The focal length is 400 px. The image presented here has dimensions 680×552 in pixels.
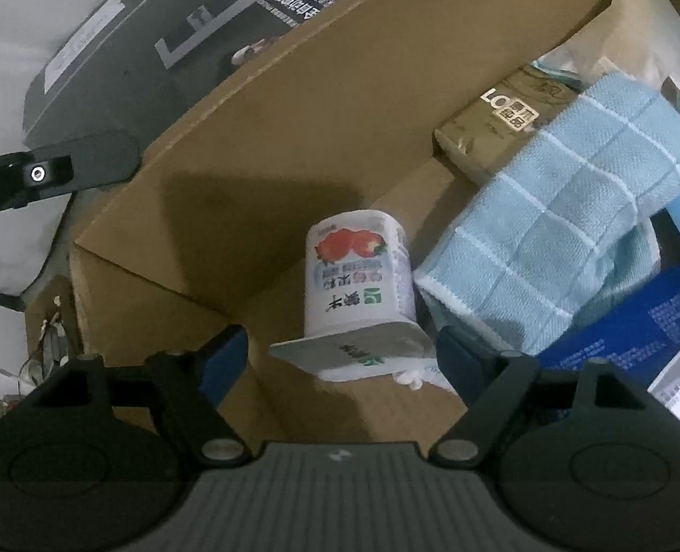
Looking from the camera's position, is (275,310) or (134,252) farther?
(275,310)

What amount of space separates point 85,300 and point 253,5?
1.481ft

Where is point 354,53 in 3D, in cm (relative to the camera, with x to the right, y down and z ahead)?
(0.6, -9.5, 14.9)

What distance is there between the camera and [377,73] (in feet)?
0.54

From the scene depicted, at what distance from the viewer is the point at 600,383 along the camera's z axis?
7.6cm

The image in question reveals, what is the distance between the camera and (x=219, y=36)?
1.372 feet

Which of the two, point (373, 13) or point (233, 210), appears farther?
point (233, 210)

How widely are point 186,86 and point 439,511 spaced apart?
1.583ft

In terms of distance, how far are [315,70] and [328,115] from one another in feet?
0.09

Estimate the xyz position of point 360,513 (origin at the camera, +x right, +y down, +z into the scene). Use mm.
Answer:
(3, 33, 47)

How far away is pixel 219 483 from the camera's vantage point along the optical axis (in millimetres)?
51

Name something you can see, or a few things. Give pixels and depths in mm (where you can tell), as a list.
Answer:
- light blue towel (559, 213)
- cardboard box (335, 90): 162 mm
- yogurt cup (361, 282)

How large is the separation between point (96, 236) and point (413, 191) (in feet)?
0.59

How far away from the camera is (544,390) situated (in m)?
0.08

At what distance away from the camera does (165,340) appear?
0.599 ft

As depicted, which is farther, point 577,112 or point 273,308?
point 273,308

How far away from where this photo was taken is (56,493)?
4.2 cm

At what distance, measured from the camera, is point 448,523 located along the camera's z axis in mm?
44
